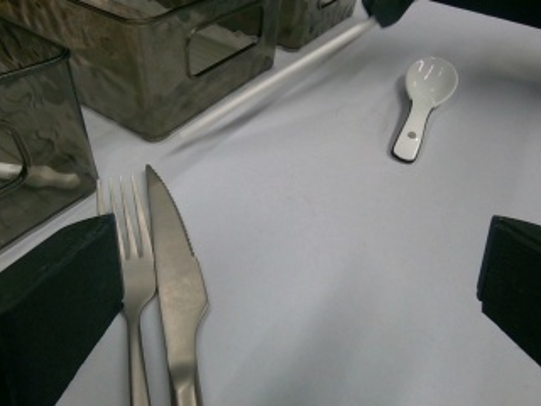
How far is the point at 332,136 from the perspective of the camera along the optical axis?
26.5cm

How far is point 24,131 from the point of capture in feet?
0.503

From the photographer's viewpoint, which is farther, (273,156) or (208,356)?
(273,156)

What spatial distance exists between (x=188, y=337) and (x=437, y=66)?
0.955 feet

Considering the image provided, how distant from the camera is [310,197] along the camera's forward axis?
22.0 centimetres

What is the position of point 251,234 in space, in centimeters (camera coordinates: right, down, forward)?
(-1.0, 1.7, 19.6)

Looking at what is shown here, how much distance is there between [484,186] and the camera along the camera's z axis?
0.245 meters

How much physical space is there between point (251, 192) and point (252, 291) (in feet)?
0.215

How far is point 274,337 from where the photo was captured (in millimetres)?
160

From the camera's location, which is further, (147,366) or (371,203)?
(371,203)

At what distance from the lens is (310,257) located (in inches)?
7.50

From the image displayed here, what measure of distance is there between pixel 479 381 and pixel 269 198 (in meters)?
0.134

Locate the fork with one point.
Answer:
(131, 279)

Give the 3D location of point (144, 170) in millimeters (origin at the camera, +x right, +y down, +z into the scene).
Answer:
(-76, -20, 220)

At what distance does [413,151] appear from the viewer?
25.6 centimetres

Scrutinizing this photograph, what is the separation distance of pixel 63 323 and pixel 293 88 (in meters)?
0.271

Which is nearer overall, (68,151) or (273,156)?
(68,151)

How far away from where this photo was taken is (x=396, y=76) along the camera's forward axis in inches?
13.24
